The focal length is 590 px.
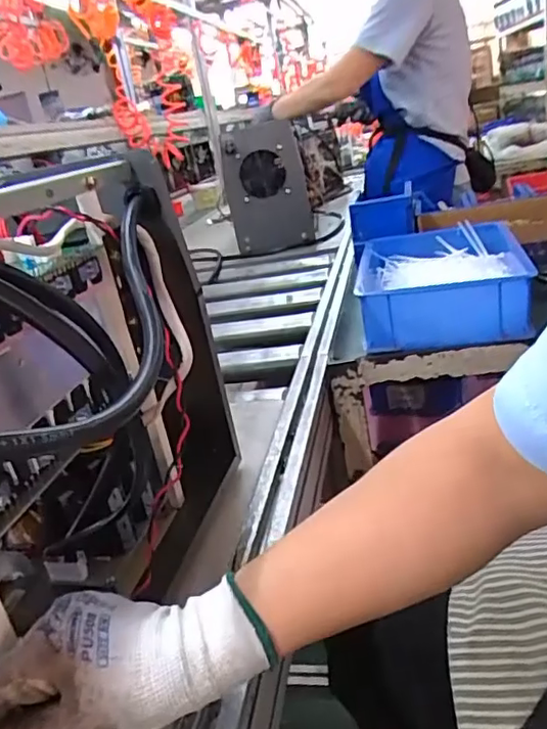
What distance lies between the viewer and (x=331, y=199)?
2.222 m

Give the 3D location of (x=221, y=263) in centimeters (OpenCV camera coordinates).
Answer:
(-13.7, -26.5, 155.5)

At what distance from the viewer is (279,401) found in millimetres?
719

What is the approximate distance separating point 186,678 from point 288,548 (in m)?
0.084

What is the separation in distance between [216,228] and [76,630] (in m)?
1.997

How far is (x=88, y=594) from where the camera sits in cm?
32.6

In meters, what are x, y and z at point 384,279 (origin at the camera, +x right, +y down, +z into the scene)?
(0.165, -0.126, 0.880)

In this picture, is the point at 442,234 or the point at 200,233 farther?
the point at 200,233

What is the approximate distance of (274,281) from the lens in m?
1.328

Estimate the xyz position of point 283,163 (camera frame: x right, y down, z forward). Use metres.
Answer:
(0.026, -0.513, 1.514)

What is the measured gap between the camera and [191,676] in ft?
0.964

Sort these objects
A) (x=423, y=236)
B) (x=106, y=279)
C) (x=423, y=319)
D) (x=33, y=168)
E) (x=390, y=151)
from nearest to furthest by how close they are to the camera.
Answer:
(x=106, y=279) → (x=423, y=319) → (x=423, y=236) → (x=390, y=151) → (x=33, y=168)

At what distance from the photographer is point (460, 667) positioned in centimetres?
52.2

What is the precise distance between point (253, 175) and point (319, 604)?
1.342 m

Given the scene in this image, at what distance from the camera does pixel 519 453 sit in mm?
320

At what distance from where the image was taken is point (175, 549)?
557 mm

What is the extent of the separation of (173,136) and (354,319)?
1623mm

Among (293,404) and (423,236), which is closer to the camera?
(293,404)

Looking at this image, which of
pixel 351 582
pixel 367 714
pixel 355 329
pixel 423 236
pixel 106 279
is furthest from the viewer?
pixel 423 236

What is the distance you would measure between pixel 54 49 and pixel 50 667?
8.437ft

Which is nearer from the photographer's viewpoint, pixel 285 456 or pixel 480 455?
pixel 480 455

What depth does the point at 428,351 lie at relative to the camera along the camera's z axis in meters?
0.731

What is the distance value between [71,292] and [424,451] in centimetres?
25.5
